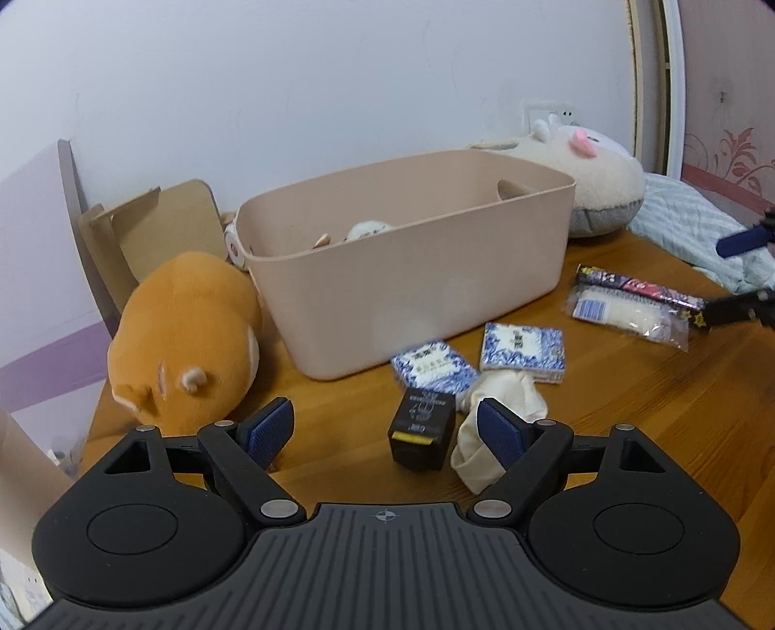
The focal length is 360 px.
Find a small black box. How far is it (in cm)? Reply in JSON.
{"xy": [421, 429], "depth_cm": 20.1}
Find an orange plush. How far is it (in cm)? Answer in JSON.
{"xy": [184, 348], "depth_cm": 20.4}
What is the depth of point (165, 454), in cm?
7.5
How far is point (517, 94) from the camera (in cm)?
55.2
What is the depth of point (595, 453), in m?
0.083
